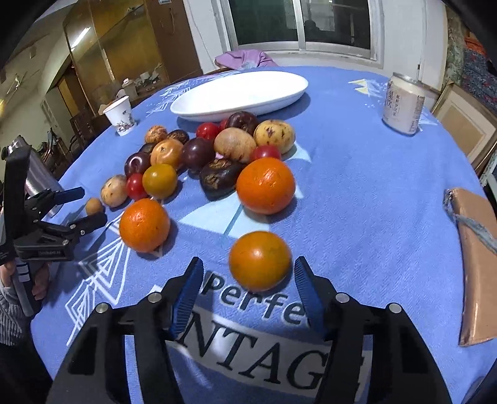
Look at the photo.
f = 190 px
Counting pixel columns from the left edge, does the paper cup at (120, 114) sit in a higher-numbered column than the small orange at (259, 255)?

No.

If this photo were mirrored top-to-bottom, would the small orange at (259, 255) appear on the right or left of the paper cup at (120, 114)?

Right.

